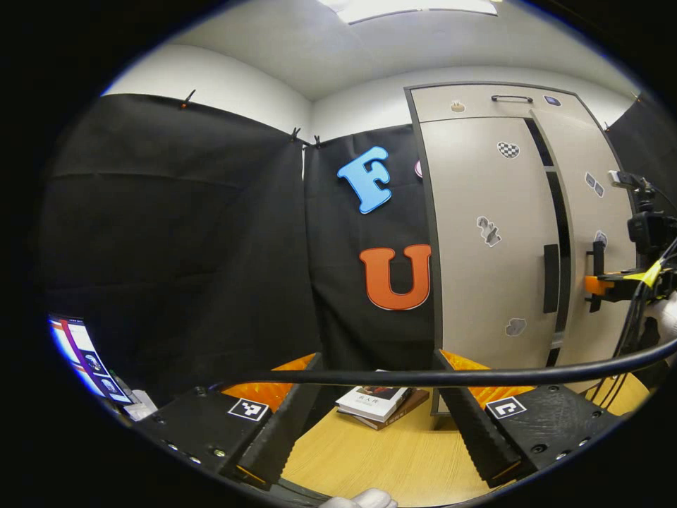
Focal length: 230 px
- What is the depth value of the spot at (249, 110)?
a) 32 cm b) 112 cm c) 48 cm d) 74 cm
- b) 112 cm
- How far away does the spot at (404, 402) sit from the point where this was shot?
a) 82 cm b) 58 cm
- b) 58 cm
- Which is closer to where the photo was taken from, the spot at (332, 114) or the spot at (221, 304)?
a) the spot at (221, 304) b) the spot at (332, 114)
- a) the spot at (221, 304)
